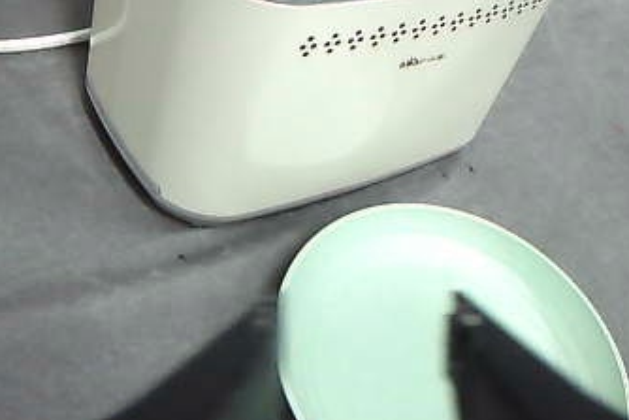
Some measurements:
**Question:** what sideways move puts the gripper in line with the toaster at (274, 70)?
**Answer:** left by 43 mm

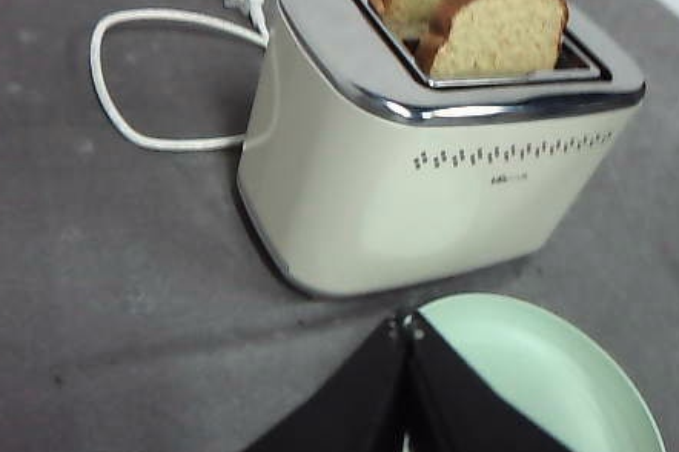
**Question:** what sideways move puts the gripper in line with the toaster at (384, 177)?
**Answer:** left by 11 mm

